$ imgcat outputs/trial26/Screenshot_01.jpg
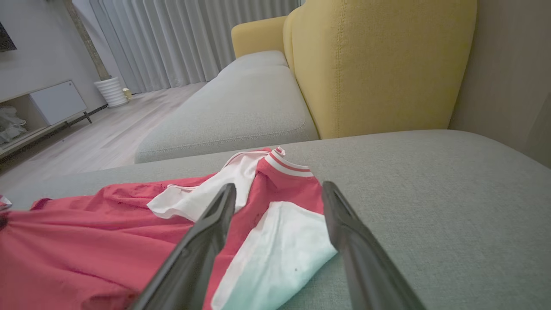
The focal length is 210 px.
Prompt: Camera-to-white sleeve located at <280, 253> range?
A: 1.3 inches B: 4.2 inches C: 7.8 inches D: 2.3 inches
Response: C: 7.8 inches

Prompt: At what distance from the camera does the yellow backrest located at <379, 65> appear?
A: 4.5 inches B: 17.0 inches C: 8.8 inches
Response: B: 17.0 inches

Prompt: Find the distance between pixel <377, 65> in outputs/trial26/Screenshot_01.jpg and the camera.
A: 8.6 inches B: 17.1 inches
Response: B: 17.1 inches

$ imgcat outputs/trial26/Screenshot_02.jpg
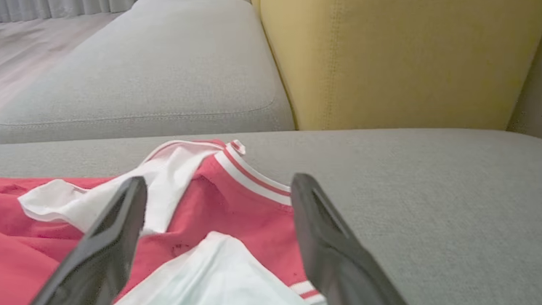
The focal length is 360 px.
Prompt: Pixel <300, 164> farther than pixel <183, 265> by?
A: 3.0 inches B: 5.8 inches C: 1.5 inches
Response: B: 5.8 inches

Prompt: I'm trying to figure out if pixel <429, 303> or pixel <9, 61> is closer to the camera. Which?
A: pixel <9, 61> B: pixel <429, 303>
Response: B: pixel <429, 303>

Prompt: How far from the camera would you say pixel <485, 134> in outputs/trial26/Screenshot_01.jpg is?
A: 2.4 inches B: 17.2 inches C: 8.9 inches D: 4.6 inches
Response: B: 17.2 inches

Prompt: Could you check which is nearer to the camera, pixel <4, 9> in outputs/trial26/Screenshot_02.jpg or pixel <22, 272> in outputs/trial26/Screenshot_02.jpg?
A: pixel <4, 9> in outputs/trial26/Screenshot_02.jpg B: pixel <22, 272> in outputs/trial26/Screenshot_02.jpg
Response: B: pixel <22, 272> in outputs/trial26/Screenshot_02.jpg

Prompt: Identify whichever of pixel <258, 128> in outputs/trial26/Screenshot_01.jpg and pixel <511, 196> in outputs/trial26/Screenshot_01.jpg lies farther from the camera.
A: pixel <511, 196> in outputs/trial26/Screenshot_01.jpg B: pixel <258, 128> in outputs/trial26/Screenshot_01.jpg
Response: B: pixel <258, 128> in outputs/trial26/Screenshot_01.jpg

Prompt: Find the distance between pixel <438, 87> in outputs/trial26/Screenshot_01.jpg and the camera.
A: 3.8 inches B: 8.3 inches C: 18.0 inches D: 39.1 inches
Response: C: 18.0 inches

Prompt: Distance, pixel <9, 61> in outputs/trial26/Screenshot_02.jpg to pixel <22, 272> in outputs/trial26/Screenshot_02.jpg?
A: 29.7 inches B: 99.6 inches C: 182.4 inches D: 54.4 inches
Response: B: 99.6 inches

